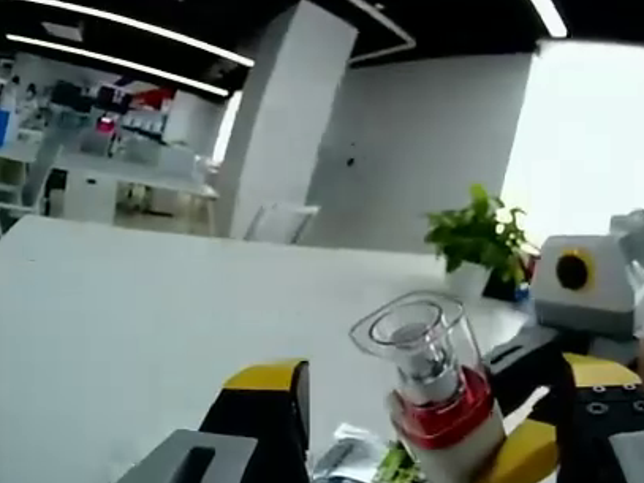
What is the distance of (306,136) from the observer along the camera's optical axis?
2.760 meters

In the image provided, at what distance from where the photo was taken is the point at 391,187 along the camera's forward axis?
283.9 cm

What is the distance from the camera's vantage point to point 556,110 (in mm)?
1831

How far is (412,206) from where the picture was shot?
2679 millimetres

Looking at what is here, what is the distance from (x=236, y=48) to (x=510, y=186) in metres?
3.781

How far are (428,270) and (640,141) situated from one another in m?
1.739

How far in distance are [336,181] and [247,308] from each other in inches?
111.18

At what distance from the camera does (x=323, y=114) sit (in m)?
2.768

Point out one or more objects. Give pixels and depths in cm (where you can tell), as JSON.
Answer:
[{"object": "counter", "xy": [105, 338]}, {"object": "potted plant", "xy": [483, 233], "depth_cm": 94.0}]

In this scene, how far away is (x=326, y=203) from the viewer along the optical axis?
11.260 ft

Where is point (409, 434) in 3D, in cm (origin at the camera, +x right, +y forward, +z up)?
(2.7, 10.7, -7.2)

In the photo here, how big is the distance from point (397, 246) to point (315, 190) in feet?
3.986

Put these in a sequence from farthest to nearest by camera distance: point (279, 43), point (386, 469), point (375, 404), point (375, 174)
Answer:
point (375, 174)
point (279, 43)
point (375, 404)
point (386, 469)

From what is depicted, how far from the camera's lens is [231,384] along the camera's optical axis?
98 mm

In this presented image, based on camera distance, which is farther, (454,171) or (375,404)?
(454,171)

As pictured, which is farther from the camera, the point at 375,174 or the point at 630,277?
the point at 375,174

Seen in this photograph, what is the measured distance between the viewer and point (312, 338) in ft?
1.889

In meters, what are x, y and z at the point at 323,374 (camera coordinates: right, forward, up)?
(-0.007, 0.467, -0.193)
